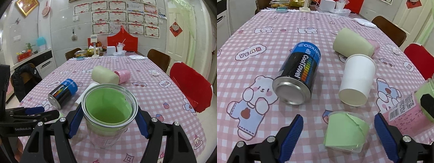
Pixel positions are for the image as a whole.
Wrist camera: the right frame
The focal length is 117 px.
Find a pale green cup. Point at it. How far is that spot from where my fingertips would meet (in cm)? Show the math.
Where the fingertips would meet: at (337, 115), depth: about 13.1 cm
Pale green cup: at (352, 45), depth: about 28.7 cm
Ahead = object depth - fingertip depth = 28.7 - 13.1 = 15.6 cm
Right of the fingertips: about 3.8 cm
Down from the fingertips: about -13.8 cm
Total distance = sqrt(ahead^2 + right^2 + down^2) = sqrt(15.6^2 + 3.8^2 + (-13.8)^2) = 21.2 cm
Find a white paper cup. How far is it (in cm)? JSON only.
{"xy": [356, 79], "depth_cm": 19.8}
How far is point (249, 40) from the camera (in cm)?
27.6
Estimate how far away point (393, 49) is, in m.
0.503
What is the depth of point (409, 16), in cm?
165.3
